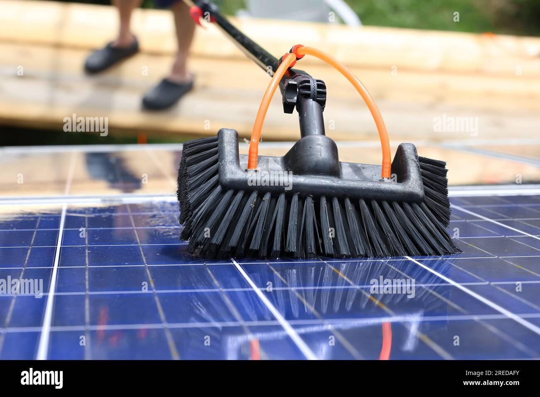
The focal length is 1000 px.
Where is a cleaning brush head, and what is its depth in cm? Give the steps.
Position in the image: (311, 202)
Edge pixels: (177, 195), (449, 210)
Apparent size = sqrt((449 - 177)**2 + (210 - 195)**2) = 272 px
True size ~ 26.9 cm
Distance from the camera = focal length * true size / apparent size = 1000 * 26.9 / 272 = 98.9 cm
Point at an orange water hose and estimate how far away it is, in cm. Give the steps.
Position in the image: (350, 77)
Edge pixels: (264, 93), (383, 121)
Apparent size = sqrt((383 - 264)**2 + (121 - 93)**2) = 122 px
True size ~ 12.4 cm
Distance from the camera = focal length * true size / apparent size = 1000 * 12.4 / 122 = 101.6 cm
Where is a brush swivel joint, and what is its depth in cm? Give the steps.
Position in the image: (311, 128)
Edge pixels: (300, 74), (317, 174)
Apparent size = sqrt((317 - 300)**2 + (174 - 74)**2) = 101 px
True size ~ 10.1 cm
Distance from the camera = focal length * true size / apparent size = 1000 * 10.1 / 101 = 100.0 cm
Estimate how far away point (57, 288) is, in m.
0.86
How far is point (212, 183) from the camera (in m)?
0.98
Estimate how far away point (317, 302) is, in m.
0.84
